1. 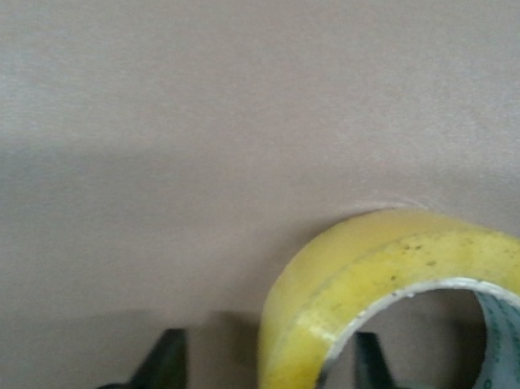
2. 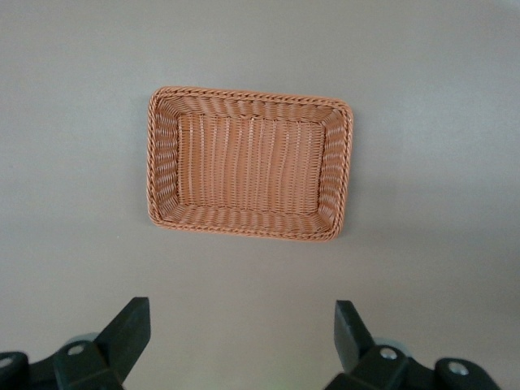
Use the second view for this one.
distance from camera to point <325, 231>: 56.0 cm.
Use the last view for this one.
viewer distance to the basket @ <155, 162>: 54.9 cm.
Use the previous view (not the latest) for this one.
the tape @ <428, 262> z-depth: 12.7 cm.
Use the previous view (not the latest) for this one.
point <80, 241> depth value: 17.4 cm.
